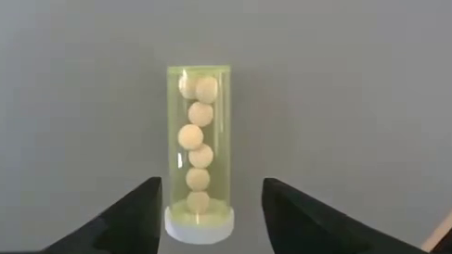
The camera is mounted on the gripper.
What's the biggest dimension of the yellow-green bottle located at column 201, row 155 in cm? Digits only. 6.3
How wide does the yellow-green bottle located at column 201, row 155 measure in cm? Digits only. 2.4
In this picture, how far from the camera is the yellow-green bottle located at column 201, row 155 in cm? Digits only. 11.4
